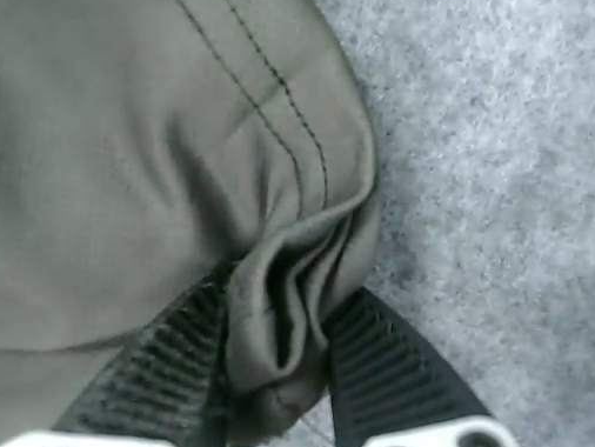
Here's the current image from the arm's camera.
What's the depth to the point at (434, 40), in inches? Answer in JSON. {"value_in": 4.6}
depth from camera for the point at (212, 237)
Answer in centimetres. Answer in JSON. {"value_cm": 12.2}
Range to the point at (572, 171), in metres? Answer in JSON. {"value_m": 0.119}
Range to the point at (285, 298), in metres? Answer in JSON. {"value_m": 0.110}
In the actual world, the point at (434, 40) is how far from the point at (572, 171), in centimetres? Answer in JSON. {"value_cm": 4.3}
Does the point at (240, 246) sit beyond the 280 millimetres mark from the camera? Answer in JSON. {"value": false}
